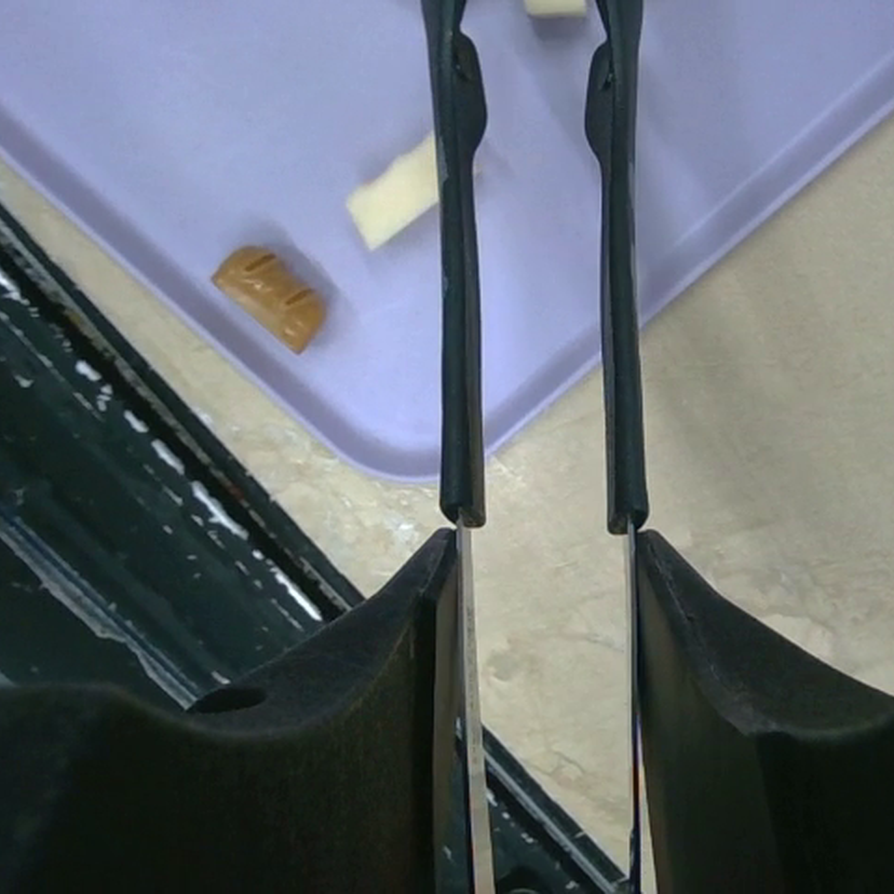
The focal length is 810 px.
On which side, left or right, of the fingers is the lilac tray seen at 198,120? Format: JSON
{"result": "left"}
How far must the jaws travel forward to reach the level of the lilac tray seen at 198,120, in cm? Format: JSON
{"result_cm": 13.2}
